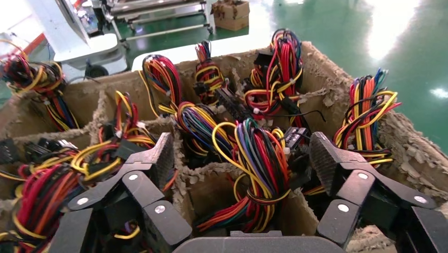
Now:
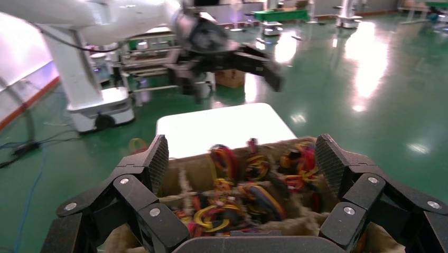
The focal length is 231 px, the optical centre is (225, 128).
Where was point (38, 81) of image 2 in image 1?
[26, 33]
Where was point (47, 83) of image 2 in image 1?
[36, 36]
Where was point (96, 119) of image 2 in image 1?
[86, 70]
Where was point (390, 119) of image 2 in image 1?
[415, 57]
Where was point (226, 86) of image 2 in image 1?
[228, 29]
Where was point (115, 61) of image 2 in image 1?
[97, 1]
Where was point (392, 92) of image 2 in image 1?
[422, 26]
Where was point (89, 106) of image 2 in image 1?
[76, 56]
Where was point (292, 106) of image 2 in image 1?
hidden
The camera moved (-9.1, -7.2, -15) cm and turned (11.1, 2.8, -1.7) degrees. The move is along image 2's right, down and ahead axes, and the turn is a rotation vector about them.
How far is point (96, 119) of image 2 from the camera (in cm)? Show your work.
Same point in image 1: (86, 70)
Lens distortion: small
Corrected for the turn = (86, 70) rotated by (-11.1, -2.8, 1.7) degrees = (76, 111)
Shift in x = 76 − 96 = -20 px
Pixels from centre = 76 − 225 = -149 px
Depth = (focal length × move right − pixels from centre × move ahead) ÷ shift = (231 × (-9.1) − (-149) × (-15)) ÷ (-20) = (-2102.1 − 2235) ÷ (-20) = -4337.1 ÷ (-20) = 216.9 cm
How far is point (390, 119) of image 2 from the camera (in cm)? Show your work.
Same point in image 1: (415, 57)
Lens distortion: small
Corrected for the turn = (415, 57) rotated by (-11.1, -2.8, 1.7) degrees = (392, 110)
Shift in y = 110 − 119 = -9 px, too small to triangulate
Estimated depth ≈ 210.8 cm
